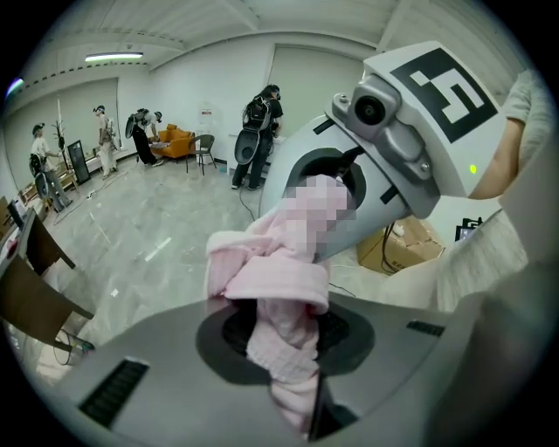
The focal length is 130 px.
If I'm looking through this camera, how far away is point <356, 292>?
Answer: 105.4 centimetres
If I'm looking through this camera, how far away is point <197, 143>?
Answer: 223.6 centimetres
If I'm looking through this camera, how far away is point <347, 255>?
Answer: 138.6 centimetres
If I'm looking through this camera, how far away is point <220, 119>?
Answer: 216.1 centimetres
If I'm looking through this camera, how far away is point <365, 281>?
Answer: 115.1 centimetres
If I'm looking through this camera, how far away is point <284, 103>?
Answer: 185.2 centimetres
